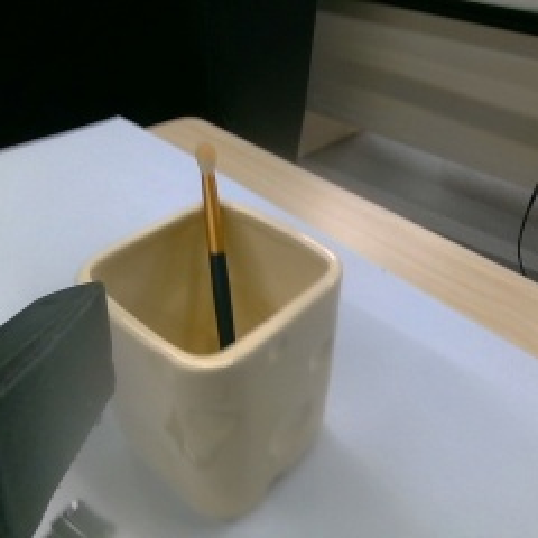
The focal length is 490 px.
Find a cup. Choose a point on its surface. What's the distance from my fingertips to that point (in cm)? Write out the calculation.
Where the fingertips would meet: at (333, 296), depth ≈ 11.2 cm
Cup: at (216, 370), depth ≈ 15.1 cm
Forward = object depth - fingertip depth = 15.1 - 11.2 = 3.9 cm
Right of the fingertips ≈ -3.3 cm
Down from the fingertips ≈ 2.6 cm
Total distance = √(forward² + right² + down²) = √(3.9² + (-3.3)² + 2.6²) = 5.7 cm
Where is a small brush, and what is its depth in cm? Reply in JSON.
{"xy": [211, 240], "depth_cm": 21.5}
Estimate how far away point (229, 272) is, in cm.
24.3
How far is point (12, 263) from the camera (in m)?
0.357
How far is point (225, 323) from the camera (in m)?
0.220
